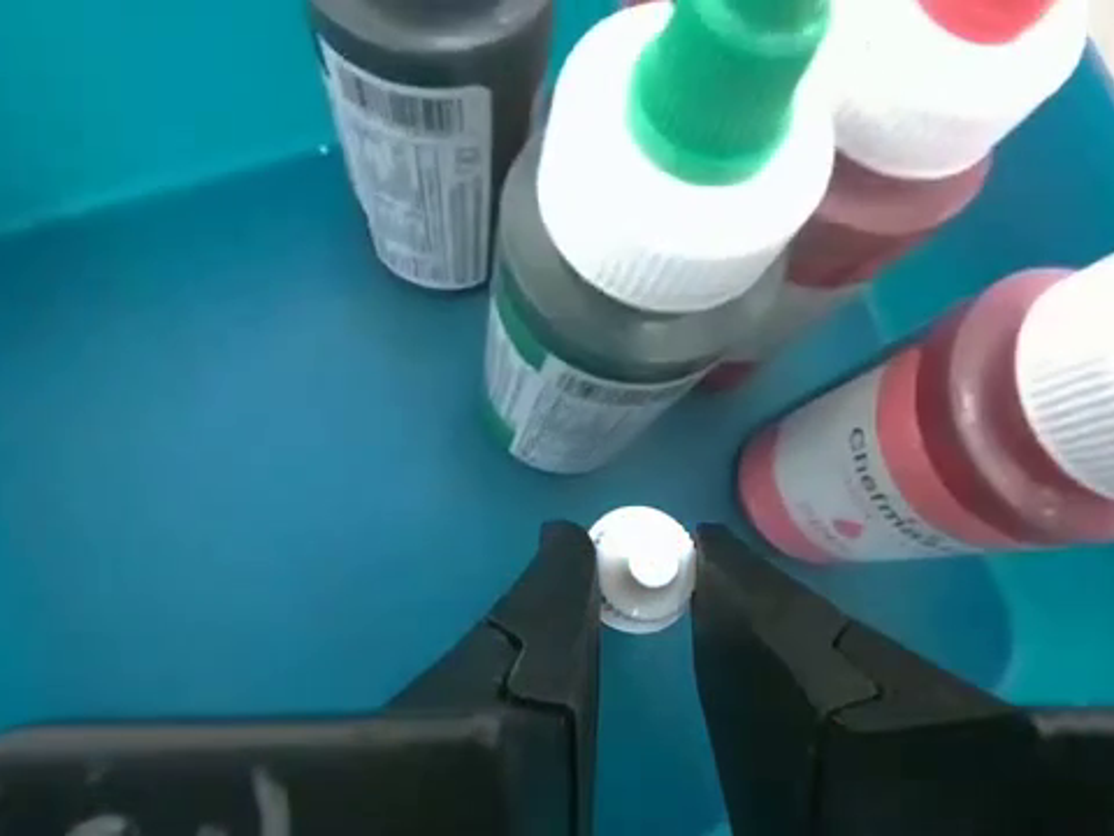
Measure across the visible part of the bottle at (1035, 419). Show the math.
Physical size ≈ 3.2 cm
Edge pixels: (996, 285), (1071, 541)
Apparent size = √((1071 - 996)² + (541 - 285)²) = 267 px
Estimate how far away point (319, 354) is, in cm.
15.8
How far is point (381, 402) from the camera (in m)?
0.157
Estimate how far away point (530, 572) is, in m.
0.088
